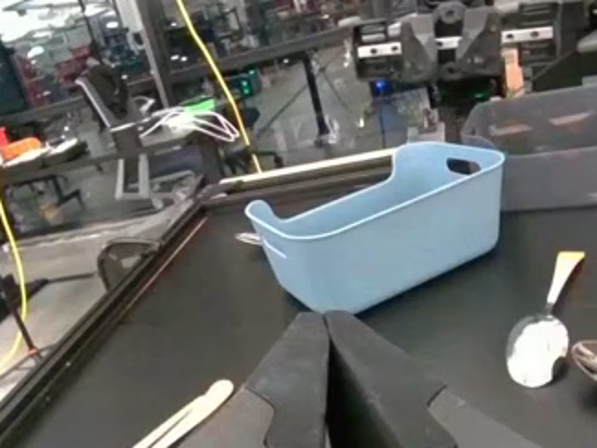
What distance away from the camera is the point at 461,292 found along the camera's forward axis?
47.3 cm

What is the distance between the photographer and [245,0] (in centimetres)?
338.1

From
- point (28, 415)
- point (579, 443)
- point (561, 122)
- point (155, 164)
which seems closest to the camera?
point (579, 443)

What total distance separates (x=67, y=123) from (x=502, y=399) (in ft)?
11.73

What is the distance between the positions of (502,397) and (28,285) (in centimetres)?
325.3

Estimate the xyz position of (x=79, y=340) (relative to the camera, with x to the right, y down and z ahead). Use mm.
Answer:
(-199, 106, 526)

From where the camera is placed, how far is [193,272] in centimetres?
64.7

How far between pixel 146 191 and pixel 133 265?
8.265 feet

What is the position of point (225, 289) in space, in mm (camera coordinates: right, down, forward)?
(-74, 65, 586)

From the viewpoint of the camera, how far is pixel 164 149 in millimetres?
2167

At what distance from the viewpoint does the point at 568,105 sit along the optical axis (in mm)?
640

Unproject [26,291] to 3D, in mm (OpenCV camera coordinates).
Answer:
(-1463, 360, 3099)

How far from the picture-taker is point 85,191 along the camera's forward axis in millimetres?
3942

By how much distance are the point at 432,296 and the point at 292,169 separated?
1.438 ft

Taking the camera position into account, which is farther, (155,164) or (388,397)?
(155,164)

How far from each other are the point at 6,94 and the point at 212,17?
139.2 centimetres

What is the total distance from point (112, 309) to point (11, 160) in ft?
6.35

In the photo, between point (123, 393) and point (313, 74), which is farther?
point (313, 74)

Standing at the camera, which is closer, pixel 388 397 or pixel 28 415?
pixel 388 397

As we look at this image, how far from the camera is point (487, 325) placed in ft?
1.39

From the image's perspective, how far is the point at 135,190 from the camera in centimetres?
310.8

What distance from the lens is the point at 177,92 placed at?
350.2cm

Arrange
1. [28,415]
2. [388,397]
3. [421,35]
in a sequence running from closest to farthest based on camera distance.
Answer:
1. [388,397]
2. [28,415]
3. [421,35]
